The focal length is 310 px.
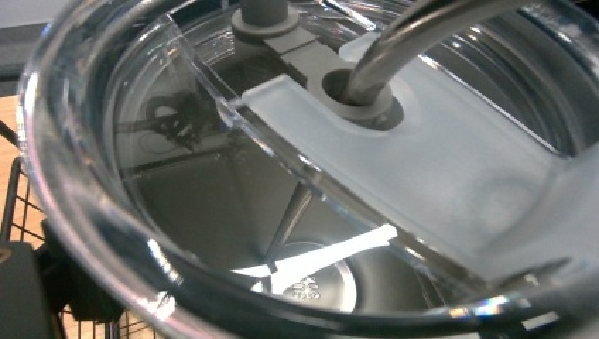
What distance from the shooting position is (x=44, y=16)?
4.419 feet

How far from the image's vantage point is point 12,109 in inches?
10.15

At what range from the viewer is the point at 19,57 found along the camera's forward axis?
132.5cm

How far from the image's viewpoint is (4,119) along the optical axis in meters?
0.25

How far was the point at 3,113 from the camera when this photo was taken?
0.837ft
